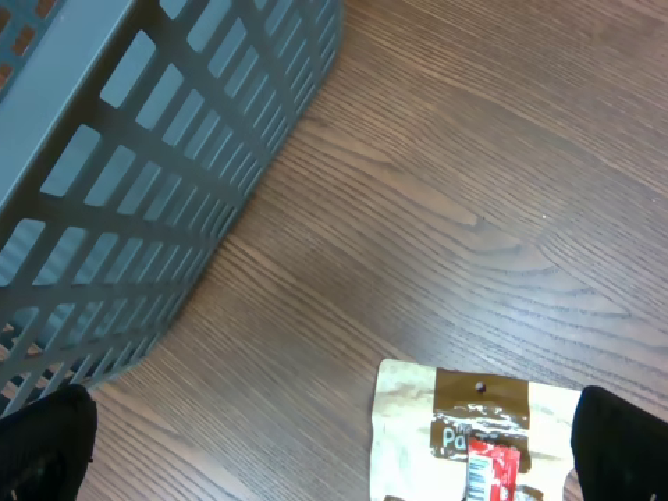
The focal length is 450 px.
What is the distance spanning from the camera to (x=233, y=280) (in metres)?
0.382

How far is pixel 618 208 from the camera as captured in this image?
35.2 centimetres

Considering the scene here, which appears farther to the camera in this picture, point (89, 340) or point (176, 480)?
point (176, 480)

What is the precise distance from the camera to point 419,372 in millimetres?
354

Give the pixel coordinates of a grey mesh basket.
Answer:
(91, 166)

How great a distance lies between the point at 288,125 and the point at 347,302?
0.146 meters

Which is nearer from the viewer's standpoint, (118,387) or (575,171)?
(575,171)

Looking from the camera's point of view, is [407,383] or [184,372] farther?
[184,372]

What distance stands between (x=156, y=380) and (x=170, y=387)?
1.4 cm

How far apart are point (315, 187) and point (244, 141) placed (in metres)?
0.116

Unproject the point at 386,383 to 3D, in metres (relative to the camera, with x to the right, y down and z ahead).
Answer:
(0.041, 0.104, 0.353)

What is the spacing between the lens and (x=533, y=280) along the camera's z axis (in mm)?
354

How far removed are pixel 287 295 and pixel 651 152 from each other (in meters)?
0.310

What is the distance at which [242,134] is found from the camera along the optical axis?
26.4cm

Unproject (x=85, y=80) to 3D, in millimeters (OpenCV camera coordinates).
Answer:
(-69, -47, 124)

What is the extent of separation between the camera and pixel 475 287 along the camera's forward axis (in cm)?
35.9

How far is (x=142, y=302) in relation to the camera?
0.894 feet

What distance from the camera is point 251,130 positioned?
10.73 inches
